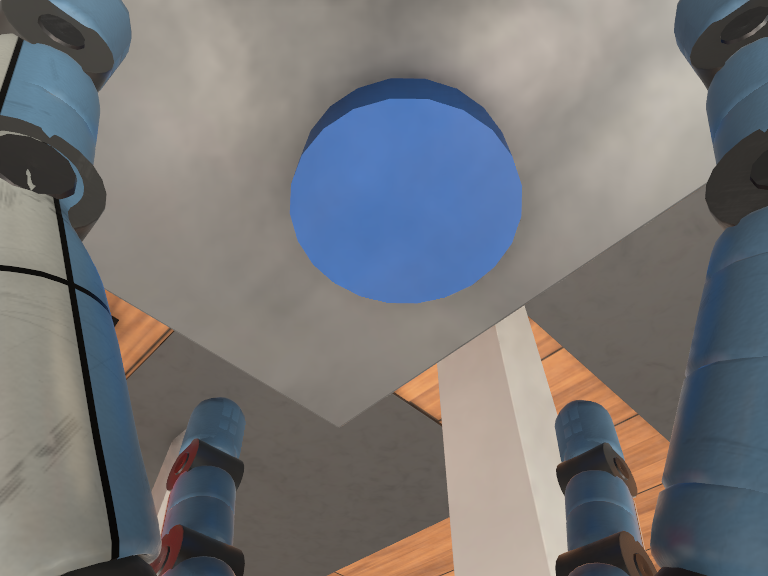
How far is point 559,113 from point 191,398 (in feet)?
5.08

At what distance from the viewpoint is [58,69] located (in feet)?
0.25

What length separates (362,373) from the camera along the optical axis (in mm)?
227

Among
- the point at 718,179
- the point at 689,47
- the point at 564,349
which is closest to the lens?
the point at 718,179

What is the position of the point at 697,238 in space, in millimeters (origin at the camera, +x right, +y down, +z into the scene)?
(697, -110, 1157)

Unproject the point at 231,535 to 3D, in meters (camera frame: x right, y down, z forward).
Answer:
(-0.040, 0.064, 0.135)

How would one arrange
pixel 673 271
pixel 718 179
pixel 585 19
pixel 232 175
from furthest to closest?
pixel 673 271 > pixel 232 175 > pixel 585 19 > pixel 718 179

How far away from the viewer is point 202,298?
0.665 ft

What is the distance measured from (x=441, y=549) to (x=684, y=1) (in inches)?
89.71

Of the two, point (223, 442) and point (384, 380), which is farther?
point (384, 380)

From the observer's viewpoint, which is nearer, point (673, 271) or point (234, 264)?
point (234, 264)

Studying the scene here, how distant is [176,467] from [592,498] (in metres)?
0.12

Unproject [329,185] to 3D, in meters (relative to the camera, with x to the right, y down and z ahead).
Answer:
(-0.016, -0.030, 0.152)

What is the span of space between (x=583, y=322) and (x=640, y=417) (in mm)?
467

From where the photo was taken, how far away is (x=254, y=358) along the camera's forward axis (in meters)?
0.22

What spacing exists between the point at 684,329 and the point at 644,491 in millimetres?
777

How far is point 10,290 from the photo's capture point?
2.01 inches

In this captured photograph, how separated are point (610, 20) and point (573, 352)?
4.392 feet

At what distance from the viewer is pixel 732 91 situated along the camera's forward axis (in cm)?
7.2

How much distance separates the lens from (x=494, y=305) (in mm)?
202

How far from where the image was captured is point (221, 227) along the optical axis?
0.18 metres

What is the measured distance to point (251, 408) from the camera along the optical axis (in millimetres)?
1549

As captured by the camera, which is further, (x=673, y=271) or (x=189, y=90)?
(x=673, y=271)
